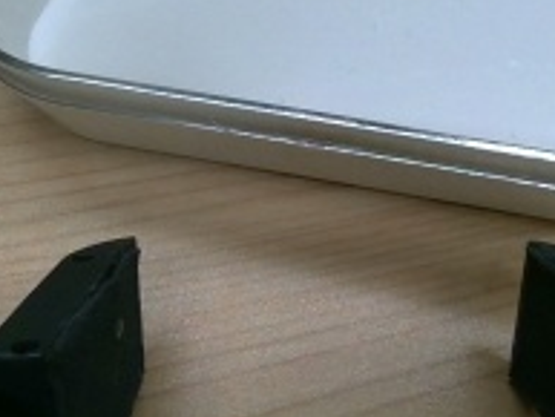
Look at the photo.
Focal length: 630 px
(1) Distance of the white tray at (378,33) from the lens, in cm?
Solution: 15.1 centimeters
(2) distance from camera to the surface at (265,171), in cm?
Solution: 13.5 centimeters
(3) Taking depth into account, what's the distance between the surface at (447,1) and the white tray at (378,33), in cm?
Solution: 2.1 centimeters
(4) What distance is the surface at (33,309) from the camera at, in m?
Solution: 0.073 meters
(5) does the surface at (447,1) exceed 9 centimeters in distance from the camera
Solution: Yep
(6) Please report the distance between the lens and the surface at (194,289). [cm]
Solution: 12.0 centimeters
